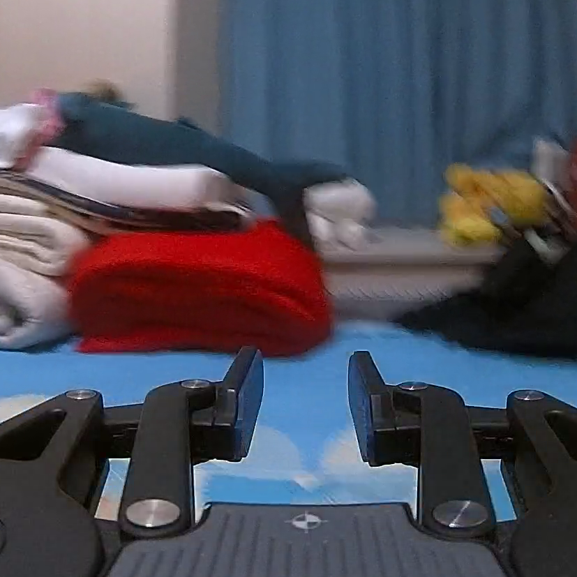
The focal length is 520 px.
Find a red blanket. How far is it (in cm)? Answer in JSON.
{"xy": [201, 287], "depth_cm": 104.4}
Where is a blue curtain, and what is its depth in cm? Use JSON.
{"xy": [402, 36], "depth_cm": 210.6}
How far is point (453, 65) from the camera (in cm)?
210.0
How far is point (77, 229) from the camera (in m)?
1.176
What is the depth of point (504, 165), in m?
2.159
